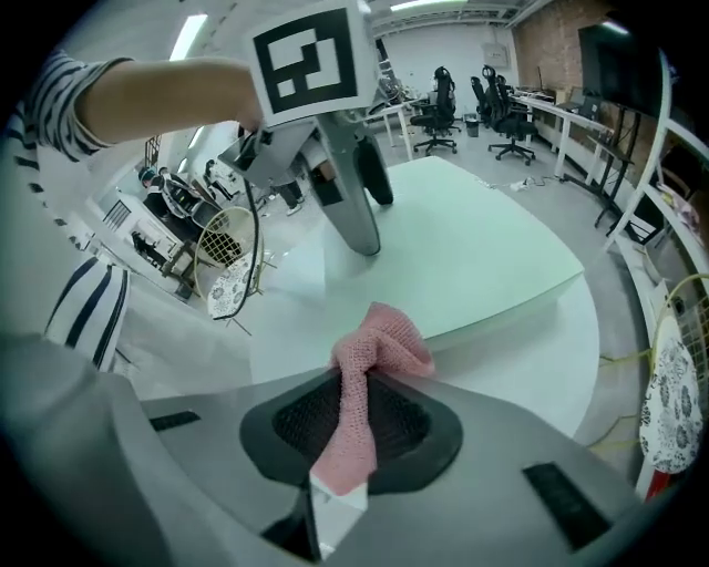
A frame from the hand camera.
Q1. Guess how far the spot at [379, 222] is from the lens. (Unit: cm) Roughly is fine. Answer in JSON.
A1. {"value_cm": 19}

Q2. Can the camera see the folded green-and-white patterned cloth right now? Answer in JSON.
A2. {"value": false}

